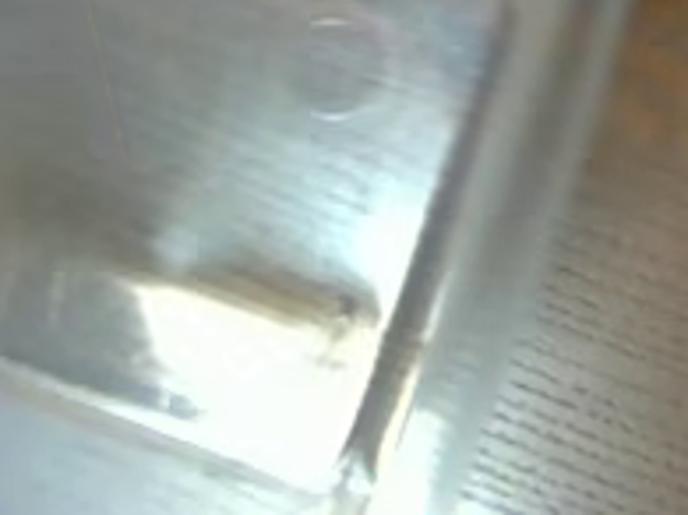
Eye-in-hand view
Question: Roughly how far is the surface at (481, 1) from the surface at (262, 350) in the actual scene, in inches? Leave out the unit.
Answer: 3.1

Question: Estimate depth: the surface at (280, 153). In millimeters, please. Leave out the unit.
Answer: 215

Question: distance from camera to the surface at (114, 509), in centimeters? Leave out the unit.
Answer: 24.4

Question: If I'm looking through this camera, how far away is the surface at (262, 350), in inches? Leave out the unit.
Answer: 8.9

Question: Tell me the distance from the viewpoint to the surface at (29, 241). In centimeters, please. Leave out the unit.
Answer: 23.1

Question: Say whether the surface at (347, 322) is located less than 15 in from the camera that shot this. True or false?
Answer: True

